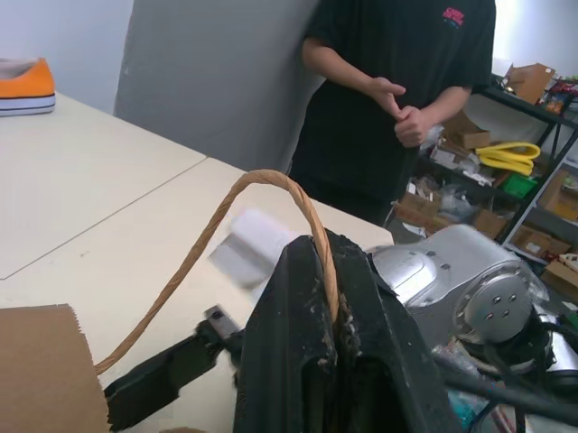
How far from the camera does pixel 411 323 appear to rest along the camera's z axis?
66 mm

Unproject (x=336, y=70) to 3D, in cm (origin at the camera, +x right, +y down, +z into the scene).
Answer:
(12.0, -37.6, 90.7)

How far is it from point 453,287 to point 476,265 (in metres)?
0.021

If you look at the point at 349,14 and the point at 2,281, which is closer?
the point at 2,281

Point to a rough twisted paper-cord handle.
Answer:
(218, 217)

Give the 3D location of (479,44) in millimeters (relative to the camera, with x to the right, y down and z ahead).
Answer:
(493, -452, 918)

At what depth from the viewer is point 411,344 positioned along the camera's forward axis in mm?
62

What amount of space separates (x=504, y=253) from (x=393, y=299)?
0.560ft

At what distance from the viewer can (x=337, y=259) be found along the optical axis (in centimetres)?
7.5

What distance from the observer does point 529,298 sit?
0.215 meters

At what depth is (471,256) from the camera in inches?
8.28

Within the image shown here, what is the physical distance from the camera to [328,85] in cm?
97.7

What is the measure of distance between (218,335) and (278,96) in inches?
36.49

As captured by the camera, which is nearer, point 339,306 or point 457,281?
point 339,306

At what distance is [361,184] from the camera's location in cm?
101.3

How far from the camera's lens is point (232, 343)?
0.540ft

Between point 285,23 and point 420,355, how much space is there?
101.3 centimetres

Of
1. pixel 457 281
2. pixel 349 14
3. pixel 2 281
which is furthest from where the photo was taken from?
pixel 349 14
